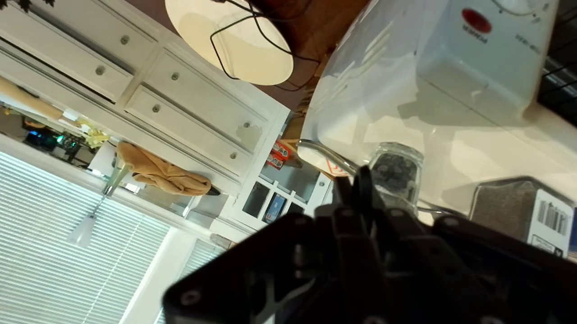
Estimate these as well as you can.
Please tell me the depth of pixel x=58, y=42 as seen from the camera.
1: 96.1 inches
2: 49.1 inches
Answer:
2
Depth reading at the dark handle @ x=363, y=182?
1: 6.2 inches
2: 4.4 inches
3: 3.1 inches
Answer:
1
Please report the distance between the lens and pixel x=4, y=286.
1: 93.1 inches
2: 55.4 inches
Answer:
2
